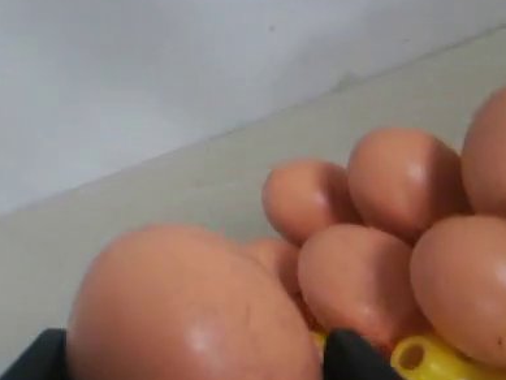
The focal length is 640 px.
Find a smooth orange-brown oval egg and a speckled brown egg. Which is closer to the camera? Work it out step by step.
Smooth orange-brown oval egg: at (497, 289), depth: about 17.1 cm
Speckled brown egg: at (405, 172), depth: about 23.2 cm
Comparison: 17.1 < 23.2
Answer: smooth orange-brown oval egg
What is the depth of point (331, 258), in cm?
21.9
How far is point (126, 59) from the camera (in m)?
0.519
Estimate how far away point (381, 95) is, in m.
0.400
